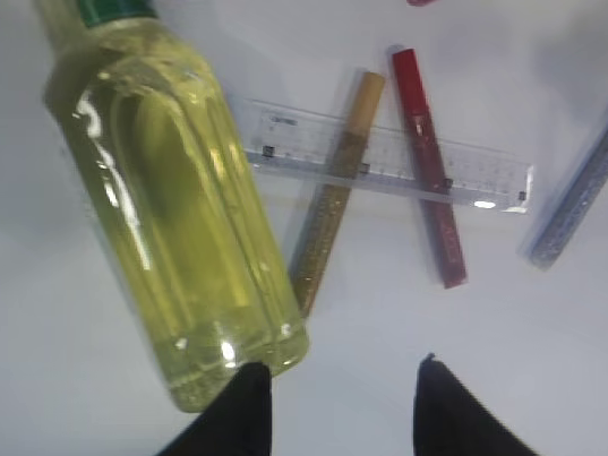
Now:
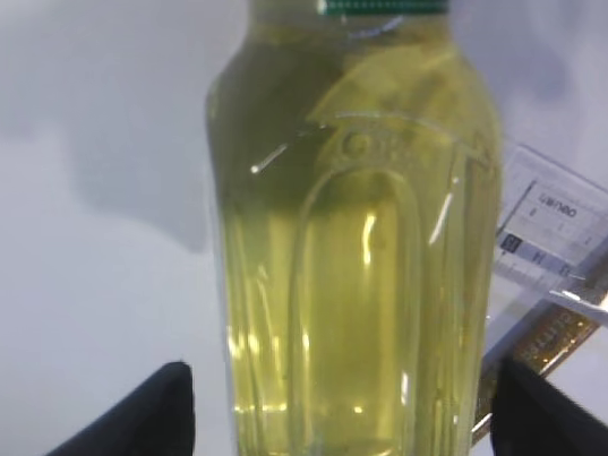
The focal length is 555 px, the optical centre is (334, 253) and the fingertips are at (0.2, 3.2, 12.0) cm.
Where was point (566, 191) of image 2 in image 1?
[285, 113]
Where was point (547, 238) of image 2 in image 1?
[287, 142]
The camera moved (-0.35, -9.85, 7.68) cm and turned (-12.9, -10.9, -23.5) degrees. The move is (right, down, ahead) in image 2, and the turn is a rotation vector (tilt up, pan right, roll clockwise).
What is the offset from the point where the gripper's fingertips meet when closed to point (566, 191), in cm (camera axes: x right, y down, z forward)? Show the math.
Match in image 1: (285, 113)
Lens distortion: small
Corrected for the turn = (285, 113) rotated by (12.9, 10.9, 23.5) degrees = (482, -16)
Parallax in y = -16 - 191 = -207 px
Pixels from centre = -16 - 253 = -269 px
Depth = (focal length · move down - pixels from centre · move ahead) / parallax = (555 · (-9.85) - (-269) · 7.68) / (-207) = (-5466.75 - (-2065.92)) / (-207) = -3400.83 / (-207) = 16.4 cm
Right of the camera = (x - centre x) · depth / focal length = (566 - 334) · 16.4 / 555 = 6.9 cm
Down from the camera = (y - centre y) · depth / focal length = (191 - 253) · 16.4 / 555 = -1.8 cm
Offset = (right, down, depth) - fingertips = (6.9, -1.8, 16.4) - (0.2, 3.2, 12.0) = (6.7, -5.0, 4.4) cm
Would the fingertips close on that exact spot? no
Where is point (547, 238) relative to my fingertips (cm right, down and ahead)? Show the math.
Match in image 1: (287, 142)
Lens distortion: small
Corrected for the turn = (287, 142) rotated by (12.9, 10.9, 23.5) degrees = (470, 17)
Parallax in y = 17 - 238 = -221 px
Pixels from centre = 17 - 253 = -236 px
Depth = (focal length · move down - pixels from centre · move ahead) / parallax = (555 · (-9.85) - (-236) · 7.68) / (-221) = (-5466.75 - (-1812.48)) / (-221) = -3654.27 / (-221) = 16.5 cm
Right of the camera = (x - centre x) · depth / focal length = (547 - 334) · 16.5 / 555 = 6.3 cm
Down from the camera = (y - centre y) · depth / focal length = (238 - 253) · 16.5 / 555 = -0.4 cm
Offset = (right, down, depth) - fingertips = (6.3, -0.4, 16.5) - (0.2, 3.2, 12.0) = (6.1, -3.6, 4.5) cm
Would the fingertips close on that exact spot? no
